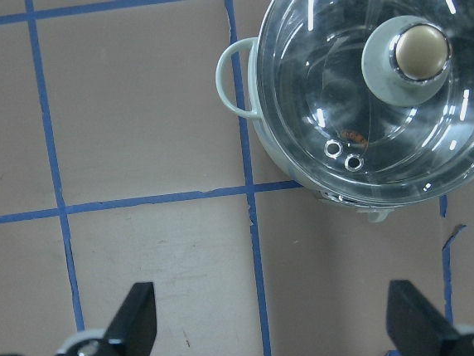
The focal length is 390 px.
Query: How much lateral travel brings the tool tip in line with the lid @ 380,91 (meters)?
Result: 0.092 m right, more or less.
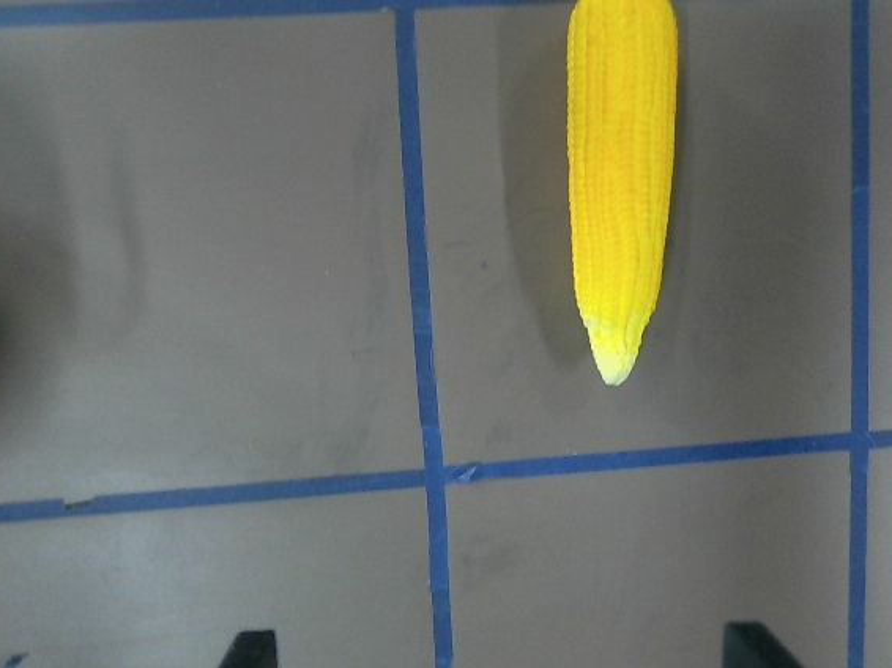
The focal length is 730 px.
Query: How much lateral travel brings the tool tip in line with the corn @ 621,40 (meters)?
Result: 0.066 m right, more or less.
